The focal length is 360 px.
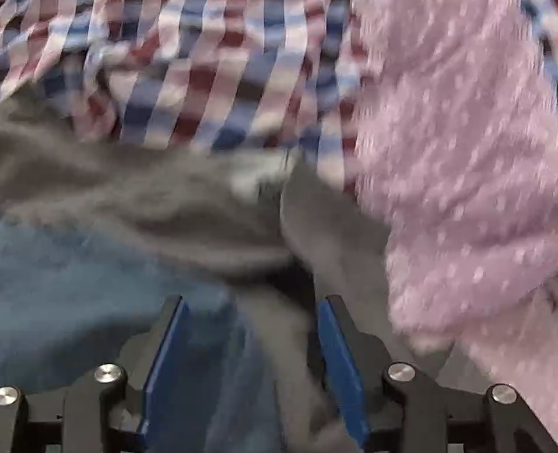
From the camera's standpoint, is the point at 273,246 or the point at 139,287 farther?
the point at 273,246

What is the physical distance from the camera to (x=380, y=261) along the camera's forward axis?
31.7 centimetres

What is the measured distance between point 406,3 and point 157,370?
16.57 inches

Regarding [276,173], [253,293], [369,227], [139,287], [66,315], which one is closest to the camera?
[66,315]

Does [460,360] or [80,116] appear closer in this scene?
[460,360]

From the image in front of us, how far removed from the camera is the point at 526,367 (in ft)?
0.90

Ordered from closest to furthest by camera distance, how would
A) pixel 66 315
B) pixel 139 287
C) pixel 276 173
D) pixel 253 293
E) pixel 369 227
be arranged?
pixel 66 315, pixel 139 287, pixel 253 293, pixel 276 173, pixel 369 227

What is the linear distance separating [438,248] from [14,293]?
33.8 cm

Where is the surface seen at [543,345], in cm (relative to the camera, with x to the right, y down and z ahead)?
(28.9, 13.2, 29.6)

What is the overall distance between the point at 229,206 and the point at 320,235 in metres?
0.07

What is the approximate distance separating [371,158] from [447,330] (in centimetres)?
17.1

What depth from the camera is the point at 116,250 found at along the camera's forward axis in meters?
0.19

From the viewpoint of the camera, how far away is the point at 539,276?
0.917ft

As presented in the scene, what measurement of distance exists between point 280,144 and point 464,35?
0.24m

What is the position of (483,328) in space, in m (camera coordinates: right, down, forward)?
(0.197, 0.099, 0.295)

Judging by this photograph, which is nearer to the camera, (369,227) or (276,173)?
(276,173)

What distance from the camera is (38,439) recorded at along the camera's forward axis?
0.06 meters

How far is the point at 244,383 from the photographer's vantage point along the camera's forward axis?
15.1cm

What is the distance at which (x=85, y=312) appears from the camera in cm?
14.4

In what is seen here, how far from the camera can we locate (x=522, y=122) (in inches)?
10.67

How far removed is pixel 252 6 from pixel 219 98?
15.1 cm

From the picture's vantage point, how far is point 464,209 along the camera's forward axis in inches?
12.08

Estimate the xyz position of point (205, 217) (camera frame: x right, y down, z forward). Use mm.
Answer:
(-47, -6, 225)
